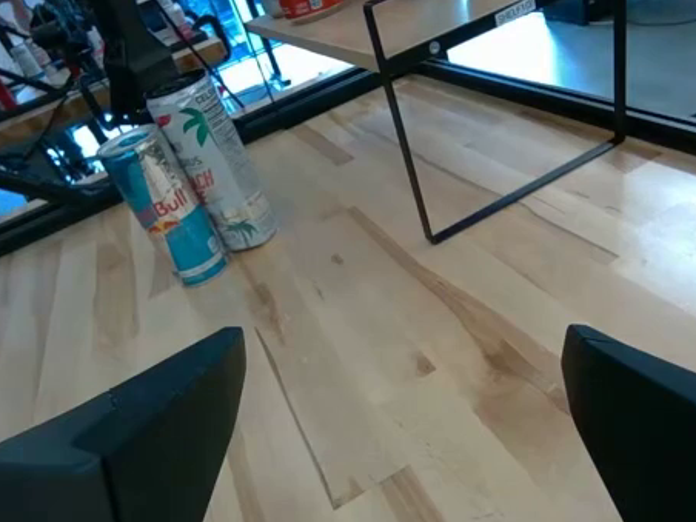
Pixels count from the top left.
<question>distance left right from fingers to the can at (137, 156)? (in centimetres) Return JSON. Use signs: + is left.</question>
<answer>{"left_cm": 18.9}</answer>
<question>how far away is the can at (137, 156) from the camera in this shot
(in centimetres) Return JSON.</question>
<answer>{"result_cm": 39.2}</answer>
